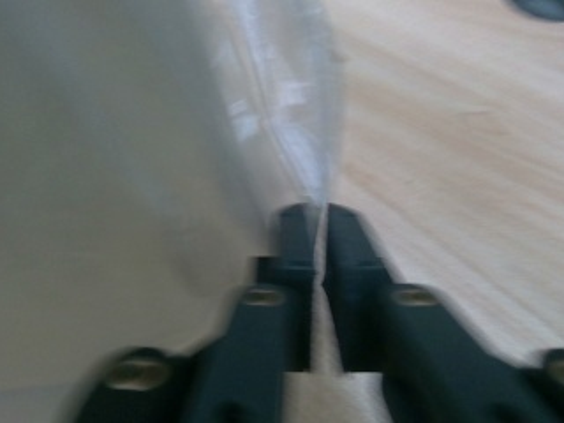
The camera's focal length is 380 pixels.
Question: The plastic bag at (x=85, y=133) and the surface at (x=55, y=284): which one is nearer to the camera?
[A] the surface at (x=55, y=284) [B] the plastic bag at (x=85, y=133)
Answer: [A] the surface at (x=55, y=284)

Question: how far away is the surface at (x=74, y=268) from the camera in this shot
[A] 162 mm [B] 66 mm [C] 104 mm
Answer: [A] 162 mm

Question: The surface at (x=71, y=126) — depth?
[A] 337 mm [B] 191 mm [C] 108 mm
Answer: [B] 191 mm

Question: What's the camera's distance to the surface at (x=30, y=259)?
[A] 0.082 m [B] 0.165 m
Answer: [B] 0.165 m

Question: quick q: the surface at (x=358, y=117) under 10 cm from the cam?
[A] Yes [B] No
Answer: [B] No

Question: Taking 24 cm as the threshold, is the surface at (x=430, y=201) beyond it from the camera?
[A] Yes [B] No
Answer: [B] No

